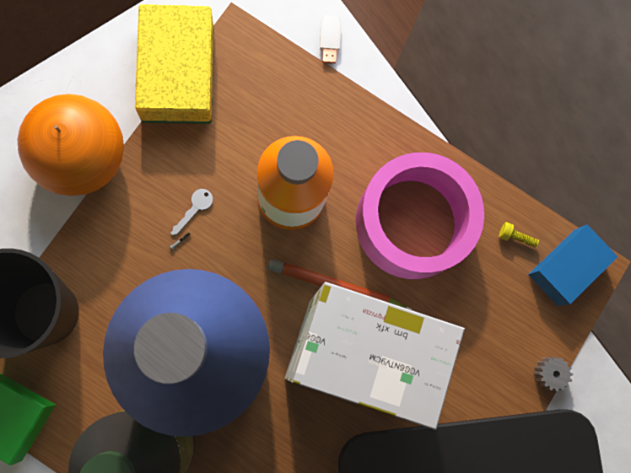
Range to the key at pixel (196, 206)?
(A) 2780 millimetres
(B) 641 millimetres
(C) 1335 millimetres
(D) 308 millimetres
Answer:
B
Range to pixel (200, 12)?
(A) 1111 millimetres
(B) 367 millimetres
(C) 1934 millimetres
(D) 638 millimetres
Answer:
D
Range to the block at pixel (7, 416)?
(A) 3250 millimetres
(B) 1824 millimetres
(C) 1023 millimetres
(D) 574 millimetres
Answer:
D
